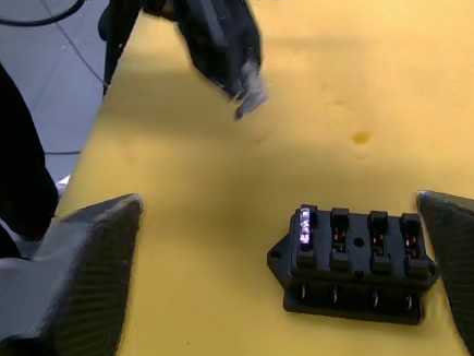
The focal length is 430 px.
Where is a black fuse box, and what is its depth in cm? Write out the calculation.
Location: (345, 264)
Endpoints: (347, 317), (357, 213)
Span in pixels = √((357 − 347)² + (317 − 213)²) = 104 px
Actual span ≈ 4.7 cm
Depth = focal length × actual span / span in pixels = 430 × 4.7 / 104 = 19.4 cm
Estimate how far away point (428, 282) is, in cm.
17.9
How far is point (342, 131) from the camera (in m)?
0.277
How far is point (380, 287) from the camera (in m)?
0.183
